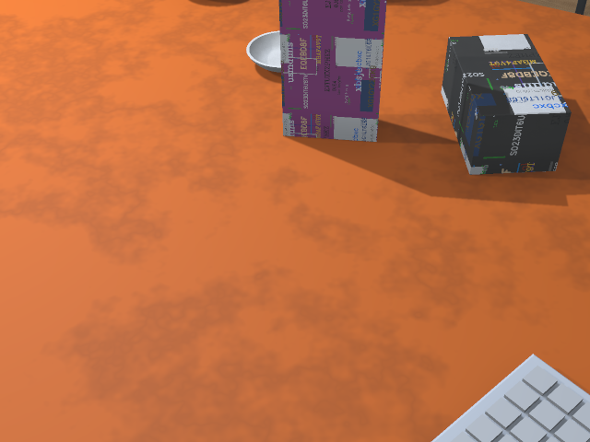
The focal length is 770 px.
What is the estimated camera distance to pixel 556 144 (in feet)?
2.19

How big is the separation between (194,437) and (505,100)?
38.2 centimetres

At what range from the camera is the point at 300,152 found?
71.5cm

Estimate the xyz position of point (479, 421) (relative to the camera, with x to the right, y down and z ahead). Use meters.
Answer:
(0.115, 0.125, 0.480)

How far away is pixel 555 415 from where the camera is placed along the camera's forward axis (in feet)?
1.58

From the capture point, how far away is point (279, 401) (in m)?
0.51

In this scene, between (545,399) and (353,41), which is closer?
(545,399)

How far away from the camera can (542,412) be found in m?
0.48

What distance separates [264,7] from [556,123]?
0.42 meters

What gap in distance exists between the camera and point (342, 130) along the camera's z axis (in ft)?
2.36

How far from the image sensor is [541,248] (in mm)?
617

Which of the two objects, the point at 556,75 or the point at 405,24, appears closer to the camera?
the point at 556,75

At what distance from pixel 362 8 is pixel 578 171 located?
0.797 feet

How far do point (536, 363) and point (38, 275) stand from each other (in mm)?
377

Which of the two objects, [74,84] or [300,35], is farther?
[74,84]

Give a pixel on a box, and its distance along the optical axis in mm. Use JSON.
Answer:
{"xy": [503, 105], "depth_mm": 654}

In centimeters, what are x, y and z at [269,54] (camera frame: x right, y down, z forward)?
(-2.8, -18.1, 83.9)

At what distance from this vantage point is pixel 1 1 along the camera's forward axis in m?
0.95
